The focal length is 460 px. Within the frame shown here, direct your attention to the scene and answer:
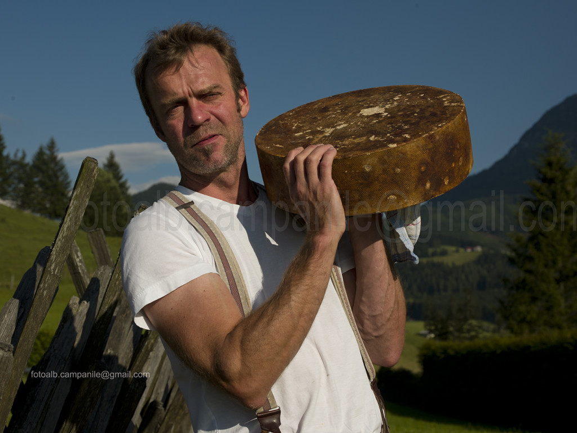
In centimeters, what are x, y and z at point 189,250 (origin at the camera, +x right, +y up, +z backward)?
(-34, -12, -160)

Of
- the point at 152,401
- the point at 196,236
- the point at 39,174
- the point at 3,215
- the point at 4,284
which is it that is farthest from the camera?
the point at 39,174

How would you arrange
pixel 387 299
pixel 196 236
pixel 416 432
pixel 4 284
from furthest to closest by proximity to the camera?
pixel 4 284 → pixel 416 432 → pixel 387 299 → pixel 196 236

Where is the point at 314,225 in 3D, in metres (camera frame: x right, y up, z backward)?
(0.09, -0.03, -1.61)

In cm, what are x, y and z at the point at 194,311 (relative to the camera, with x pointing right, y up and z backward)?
(-29, -30, -146)

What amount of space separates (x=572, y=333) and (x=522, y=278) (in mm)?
13192

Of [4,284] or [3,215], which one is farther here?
[3,215]

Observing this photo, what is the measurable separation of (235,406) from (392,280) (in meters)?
0.89

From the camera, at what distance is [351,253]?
211 cm

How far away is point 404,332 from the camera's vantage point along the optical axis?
217cm

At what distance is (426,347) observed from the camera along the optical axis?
2160 centimetres

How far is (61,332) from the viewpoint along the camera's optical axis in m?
2.66

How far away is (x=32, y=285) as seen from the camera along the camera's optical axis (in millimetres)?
2036

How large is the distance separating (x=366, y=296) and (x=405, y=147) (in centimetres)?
72

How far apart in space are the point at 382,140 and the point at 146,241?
36.1 inches

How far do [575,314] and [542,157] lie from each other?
9.78 m

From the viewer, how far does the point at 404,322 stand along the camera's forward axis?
2180mm

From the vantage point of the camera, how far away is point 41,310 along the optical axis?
5.76 feet

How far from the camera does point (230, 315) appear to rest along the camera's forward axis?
146 cm

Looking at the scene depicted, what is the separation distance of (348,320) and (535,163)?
3152cm

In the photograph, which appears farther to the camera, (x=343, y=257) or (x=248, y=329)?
(x=343, y=257)

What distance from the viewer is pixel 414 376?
24.8 metres

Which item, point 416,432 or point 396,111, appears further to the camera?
point 416,432
